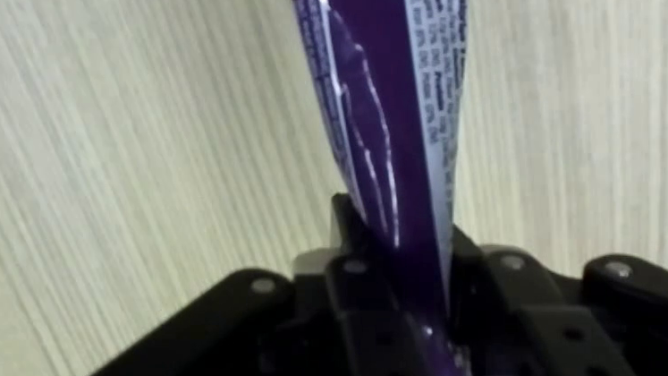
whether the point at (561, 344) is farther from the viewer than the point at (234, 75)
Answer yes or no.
no
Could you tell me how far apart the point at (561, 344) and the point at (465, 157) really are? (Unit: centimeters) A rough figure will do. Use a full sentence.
Going straight from the point at (561, 344) to the point at (465, 157) covers 18 centimetres.
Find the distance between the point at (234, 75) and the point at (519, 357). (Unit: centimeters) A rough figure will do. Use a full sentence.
The distance of the point at (234, 75) from the point at (519, 357) is about 19 centimetres.
